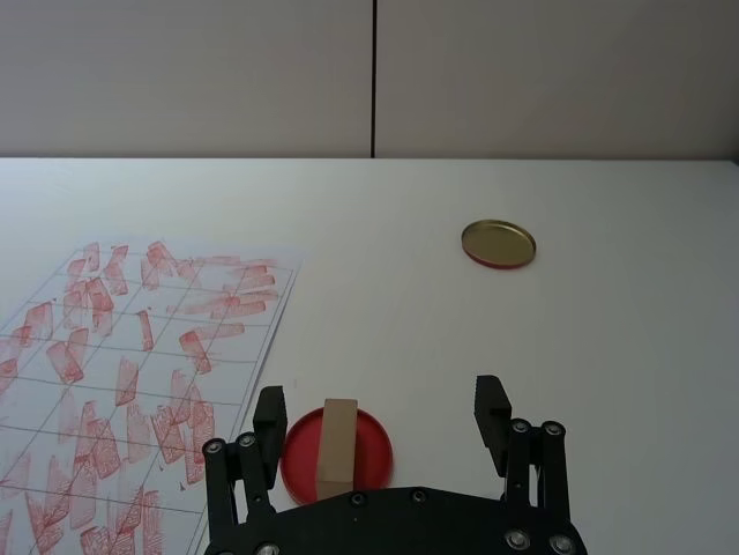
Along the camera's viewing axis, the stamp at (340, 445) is 0.235 m out.
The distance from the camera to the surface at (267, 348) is 0.328 m.
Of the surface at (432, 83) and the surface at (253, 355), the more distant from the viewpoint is the surface at (432, 83).
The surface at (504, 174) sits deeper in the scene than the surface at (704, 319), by 0.140 m.
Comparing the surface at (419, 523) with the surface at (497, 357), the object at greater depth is the surface at (497, 357).
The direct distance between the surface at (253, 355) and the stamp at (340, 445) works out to 0.115 m.
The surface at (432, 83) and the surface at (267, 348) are 0.320 m apart.
